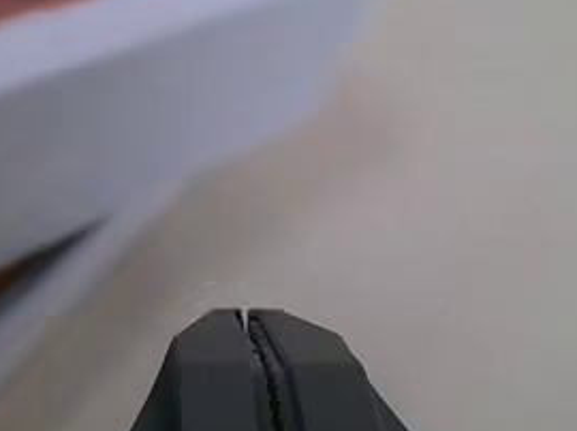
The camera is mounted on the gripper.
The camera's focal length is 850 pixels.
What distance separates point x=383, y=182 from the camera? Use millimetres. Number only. 152
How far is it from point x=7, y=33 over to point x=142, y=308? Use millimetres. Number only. 45
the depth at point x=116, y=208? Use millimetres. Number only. 114
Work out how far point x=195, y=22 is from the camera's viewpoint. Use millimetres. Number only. 101
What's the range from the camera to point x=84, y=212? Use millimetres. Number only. 108
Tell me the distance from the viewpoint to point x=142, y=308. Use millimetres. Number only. 119
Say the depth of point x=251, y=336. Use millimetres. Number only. 84
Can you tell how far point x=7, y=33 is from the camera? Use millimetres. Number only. 91
